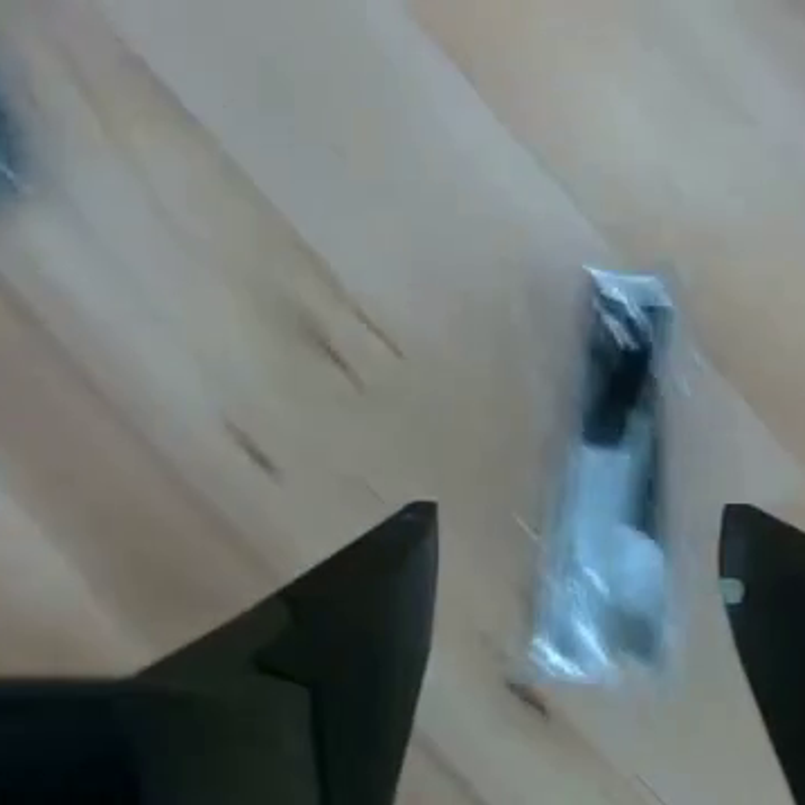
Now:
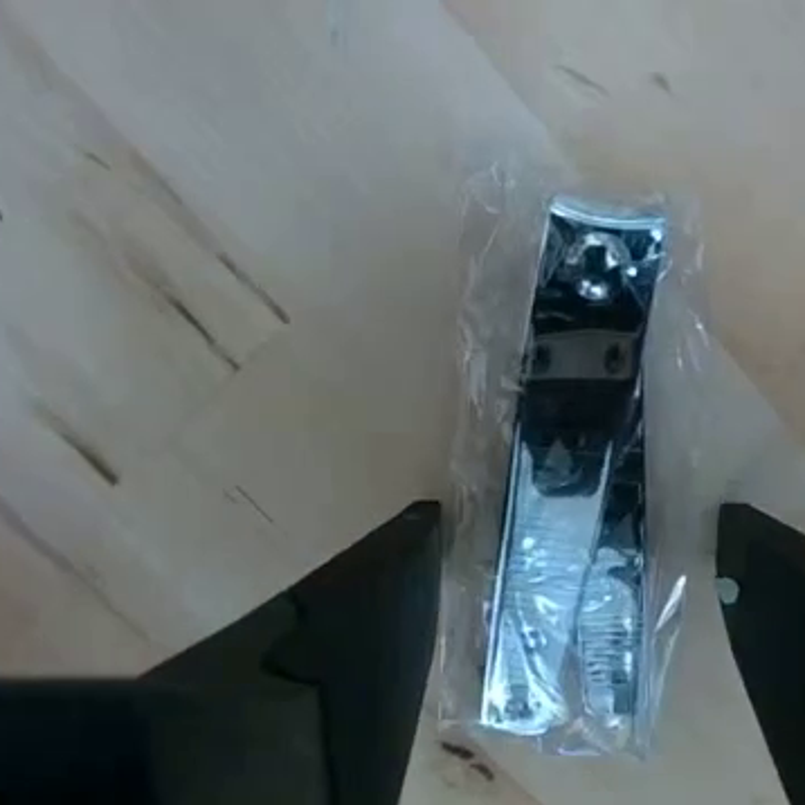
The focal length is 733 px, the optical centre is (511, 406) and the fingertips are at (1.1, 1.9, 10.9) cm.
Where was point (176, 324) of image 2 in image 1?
[322, 359]
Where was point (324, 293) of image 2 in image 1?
[432, 334]
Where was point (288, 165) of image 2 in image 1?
[409, 247]
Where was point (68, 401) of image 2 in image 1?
[245, 416]
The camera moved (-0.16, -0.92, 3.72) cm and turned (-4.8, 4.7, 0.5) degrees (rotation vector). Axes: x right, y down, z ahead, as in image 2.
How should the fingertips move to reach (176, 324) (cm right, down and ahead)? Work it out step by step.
Match in image 1: (322, 359)
Lens distortion: small
Without the rotation = (322, 359) rotated by (4.8, -4.7, -0.5) degrees = (254, 297)
Parallax in x = 254 - 176 = 78 px
Pixels from centre = 254 - 511 = -257 px
Depth = (focal length * move right - pixels from centre * move ahead) / parallax = (733 * (-0.16) - (-257) * 3.72) / 78 = (-117.28 - (-956.04)) / 78 = 838.76 / 78 = 10.8 cm
Right of the camera = (x - centre x) * depth / focal length = (176 - 511) * 10.8 / 733 = -4.9 cm
Down from the camera = (y - centre y) * depth / focal length = (324 - 406) * 10.8 / 733 = -1.2 cm
Offset = (right, down, depth) - fingertips = (-4.9, -1.2, 10.8) - (1.1, 1.9, 10.9) = (-6.0, -3.1, -0.1) cm
Between the fingers? no
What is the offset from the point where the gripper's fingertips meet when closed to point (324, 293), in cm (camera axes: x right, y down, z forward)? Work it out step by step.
Match in image 1: (432, 334)
Lens distortion: small
Without the rotation = (432, 334) rotated by (4.8, -4.7, -0.5) degrees = (368, 271)
Parallax in x = 368 - 324 = 44 px
Pixels from centre = 368 - 511 = -143 px
Depth = (focal length * move right - pixels from centre * move ahead) / parallax = (733 * (-0.16) - (-143) * 3.72) / 44 = (-117.28 - (-531.96)) / 44 = 414.68 / 44 = 9.4 cm
Right of the camera = (x - centre x) * depth / focal length = (324 - 511) * 9.4 / 733 = -2.4 cm
Down from the camera = (y - centre y) * depth / focal length = (293 - 406) * 9.4 / 733 = -1.4 cm
Offset = (right, down, depth) - fingertips = (-2.4, -1.4, 9.4) - (1.1, 1.9, 10.9) = (-3.5, -3.3, -1.5) cm
Between the fingers? no
